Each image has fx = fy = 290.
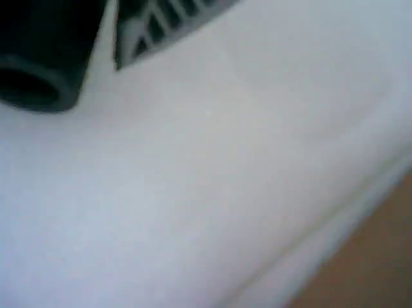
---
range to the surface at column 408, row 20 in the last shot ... 10.9 cm
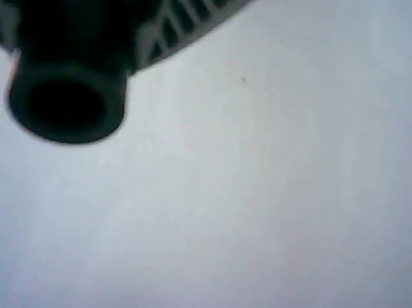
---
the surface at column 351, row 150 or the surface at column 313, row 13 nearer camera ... the surface at column 313, row 13
